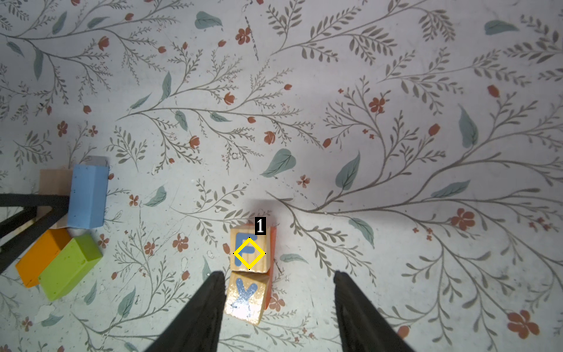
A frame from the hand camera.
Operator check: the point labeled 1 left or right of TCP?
left

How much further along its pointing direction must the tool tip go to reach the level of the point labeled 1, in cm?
4.6 centimetres

